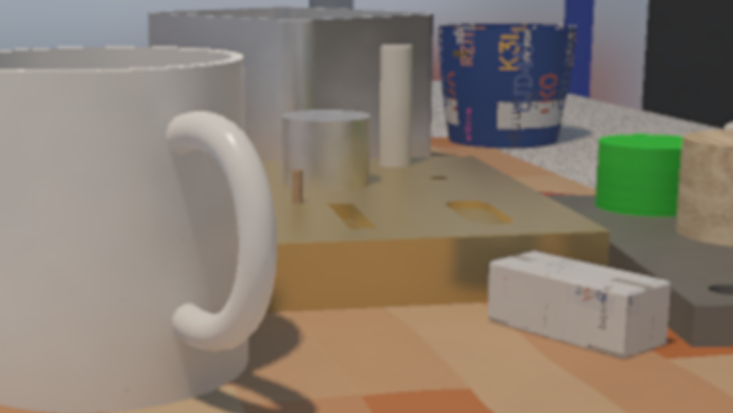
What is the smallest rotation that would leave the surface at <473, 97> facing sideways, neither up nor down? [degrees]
8°
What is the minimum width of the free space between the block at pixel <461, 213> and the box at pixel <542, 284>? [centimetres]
1.1 centimetres
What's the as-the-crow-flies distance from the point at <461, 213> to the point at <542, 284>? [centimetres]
9.6 centimetres
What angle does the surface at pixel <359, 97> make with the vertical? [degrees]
0°
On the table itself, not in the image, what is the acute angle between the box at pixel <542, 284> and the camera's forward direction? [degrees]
43°
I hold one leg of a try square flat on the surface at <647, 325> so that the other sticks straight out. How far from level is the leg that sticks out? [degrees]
0°
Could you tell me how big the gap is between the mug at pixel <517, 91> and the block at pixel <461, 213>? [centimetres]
18.6 centimetres
